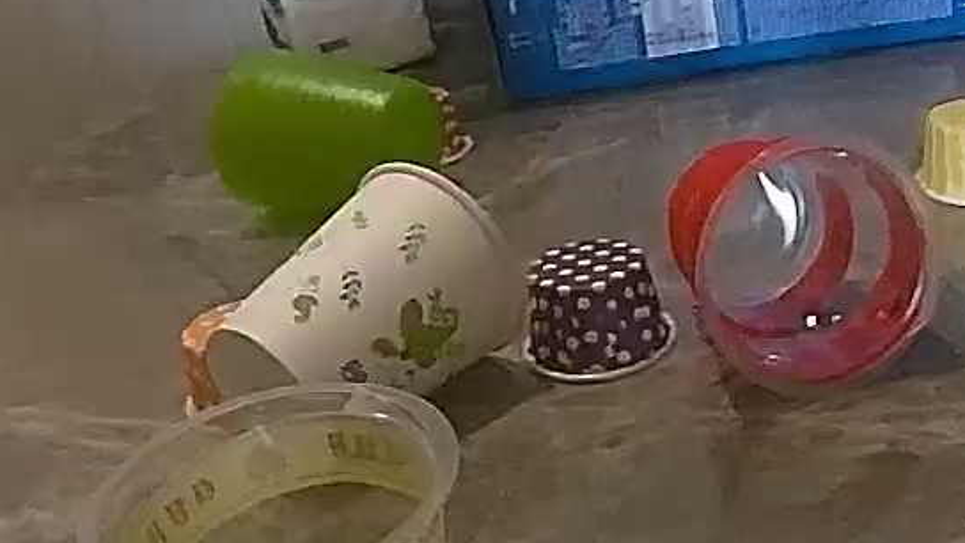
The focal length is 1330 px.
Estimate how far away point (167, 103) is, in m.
0.851
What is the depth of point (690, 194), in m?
0.421
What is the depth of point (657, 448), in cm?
38.8
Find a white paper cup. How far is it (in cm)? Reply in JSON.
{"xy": [403, 291], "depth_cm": 39.9}
